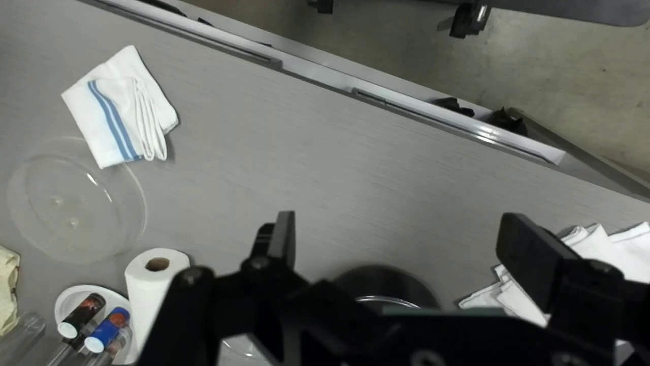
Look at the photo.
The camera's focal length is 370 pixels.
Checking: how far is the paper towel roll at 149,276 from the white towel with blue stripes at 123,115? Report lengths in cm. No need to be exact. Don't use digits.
twenty-eight centimetres
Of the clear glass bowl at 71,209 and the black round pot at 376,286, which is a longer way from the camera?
the clear glass bowl
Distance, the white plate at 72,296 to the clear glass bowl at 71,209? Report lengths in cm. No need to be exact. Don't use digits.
twenty-four centimetres
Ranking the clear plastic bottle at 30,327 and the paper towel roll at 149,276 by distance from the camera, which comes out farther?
the clear plastic bottle
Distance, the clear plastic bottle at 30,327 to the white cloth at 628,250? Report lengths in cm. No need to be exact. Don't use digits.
one hundred twenty-five centimetres
